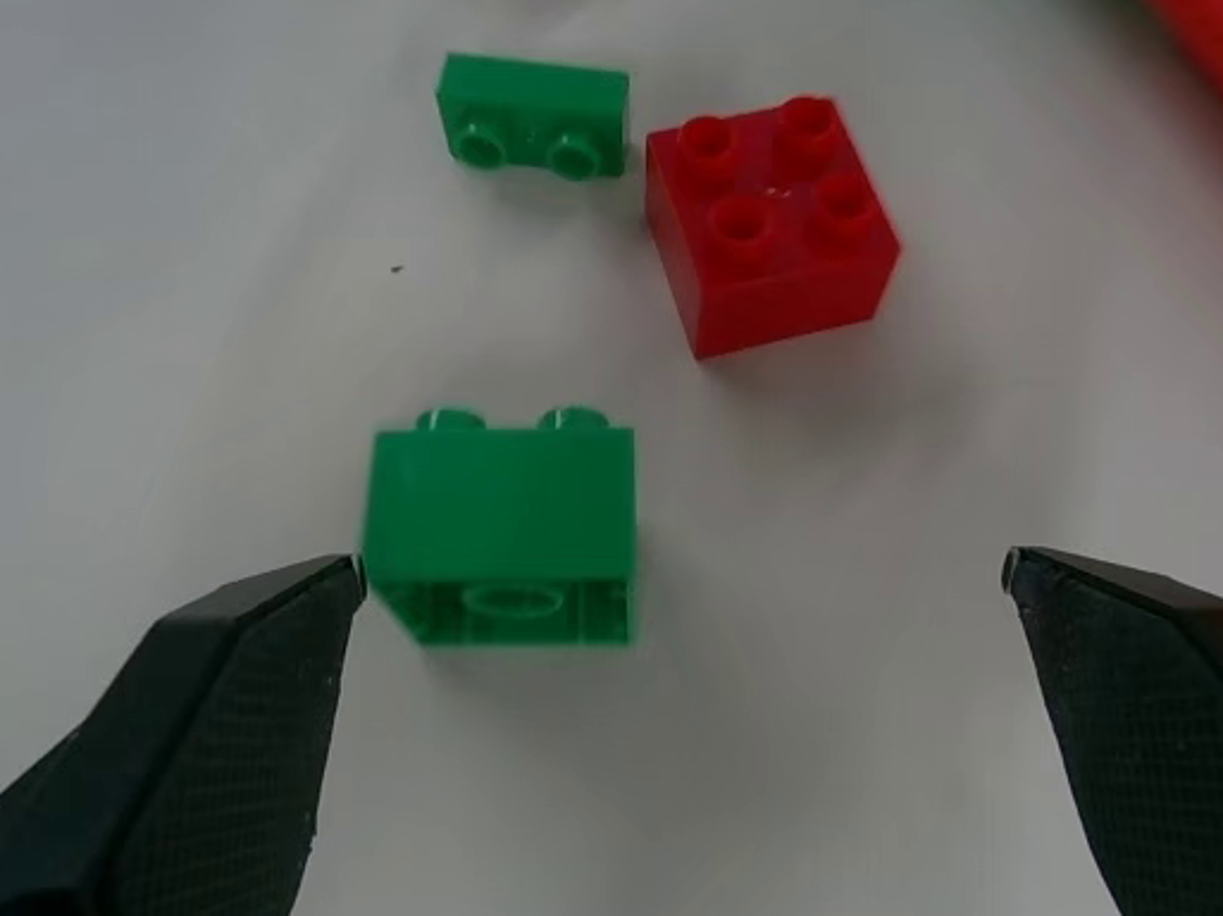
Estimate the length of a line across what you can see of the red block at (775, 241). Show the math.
True size ~ 3.7 cm
Endpoints: (746, 114), (797, 335)
Size in pixels = sqrt((797 - 746)**2 + (335 - 114)**2) = 227 px
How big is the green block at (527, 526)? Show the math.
True size ~ 3.3 cm
Endpoints: (365, 529), (634, 525)
Size in pixels = sqrt((634 - 365)**2 + (529 - 525)**2) = 269 px
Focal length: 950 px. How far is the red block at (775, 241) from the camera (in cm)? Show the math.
Depth = focal length * true size / size in pixels = 950 * 3.7 / 227 = 15.5 cm
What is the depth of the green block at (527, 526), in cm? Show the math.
Depth = focal length * true size / size in pixels = 950 * 3.3 / 269 = 11.7 cm
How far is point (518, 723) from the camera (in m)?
0.139
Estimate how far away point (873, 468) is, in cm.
15.5
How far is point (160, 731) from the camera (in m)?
0.064
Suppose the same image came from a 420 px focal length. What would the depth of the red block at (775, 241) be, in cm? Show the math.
Depth = focal length * true size / size in pixels = 420 * 3.7 / 227 = 6.8 cm
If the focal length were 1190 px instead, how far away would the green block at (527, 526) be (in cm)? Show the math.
Depth = focal length * true size / size in pixels = 1190 * 3.3 / 269 = 14.6 cm
